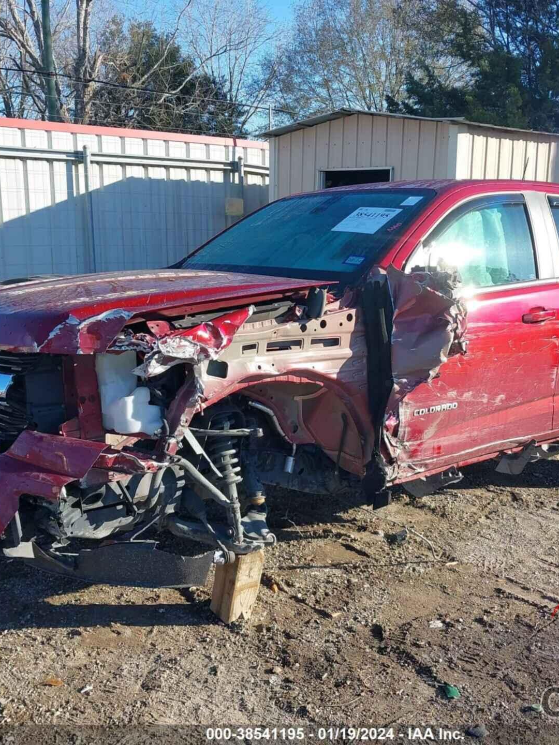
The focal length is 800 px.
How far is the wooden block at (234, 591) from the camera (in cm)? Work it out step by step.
Edges: (241, 554), (229, 623)
Real size ≈ 31.2 cm
Size in the image = √((241 − 229)² + (623 − 554)²) = 70 px
Distance = focal length × real size / size in the image = 800 × 31.2 / 70 = 356.6 cm
